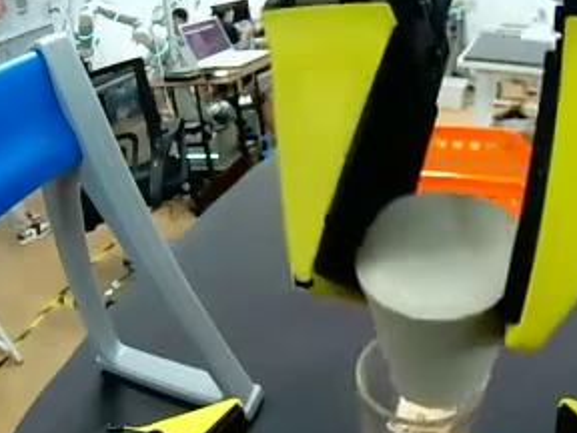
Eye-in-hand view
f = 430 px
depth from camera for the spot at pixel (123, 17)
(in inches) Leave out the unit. 92.7
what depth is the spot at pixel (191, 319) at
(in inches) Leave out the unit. 10.1
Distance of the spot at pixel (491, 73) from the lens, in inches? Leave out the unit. 58.4
